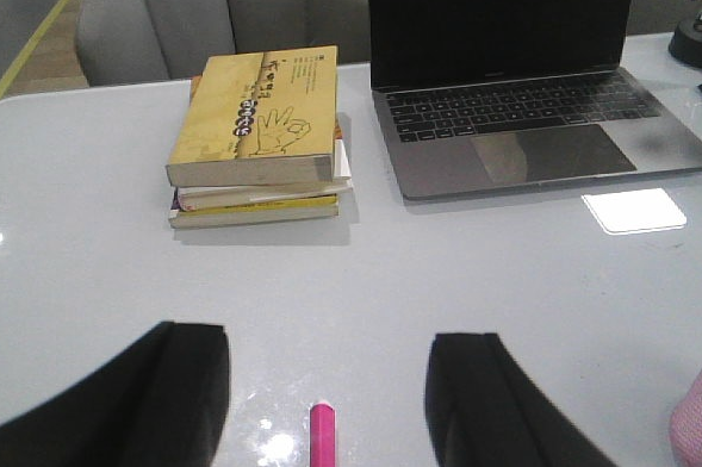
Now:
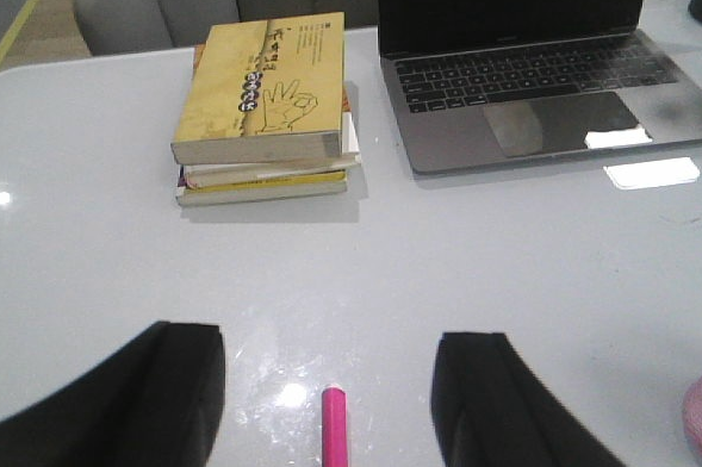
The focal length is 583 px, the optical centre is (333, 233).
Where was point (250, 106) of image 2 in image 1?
[245, 131]
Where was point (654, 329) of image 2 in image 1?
[641, 349]
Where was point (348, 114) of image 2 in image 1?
[340, 142]
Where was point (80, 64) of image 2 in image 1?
[78, 94]
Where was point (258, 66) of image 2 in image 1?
[253, 94]
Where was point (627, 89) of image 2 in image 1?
[610, 122]
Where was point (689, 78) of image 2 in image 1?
[670, 112]
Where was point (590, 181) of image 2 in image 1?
[575, 208]
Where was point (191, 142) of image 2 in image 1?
[186, 164]
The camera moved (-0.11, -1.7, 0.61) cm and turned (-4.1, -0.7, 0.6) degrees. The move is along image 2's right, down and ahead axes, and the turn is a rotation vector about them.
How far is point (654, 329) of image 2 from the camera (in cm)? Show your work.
Match in image 1: (641, 349)
Lens distortion: small
Without the rotation = (641, 349) rotated by (4.1, 0.7, -0.6) degrees = (648, 304)
Shift in y = 304 - 329 = -25 px
Pixels from centre = 304 - 233 = 71 px
Depth = (focal length × move down - pixels from centre × move ahead) / shift = (583 × (-1.7) - 71 × 0.61) / (-25) = (-991.1 - 43.31) / (-25) = -1034.41 / (-25) = 41.4 cm
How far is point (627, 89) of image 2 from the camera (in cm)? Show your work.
Match in image 1: (610, 122)
Lens distortion: small
Without the rotation = (610, 122) rotated by (4.1, 0.7, -0.6) degrees = (622, 74)
Shift in y = 74 - 89 = -15 px
Pixels from centre = 74 - 233 = -159 px
Depth = (focal length × move down - pixels from centre × move ahead) / shift = (583 × (-1.7) - (-159) × 0.61) / (-15) = (-991.1 - (-96.99)) / (-15) = -894.11 / (-15) = 59.6 cm
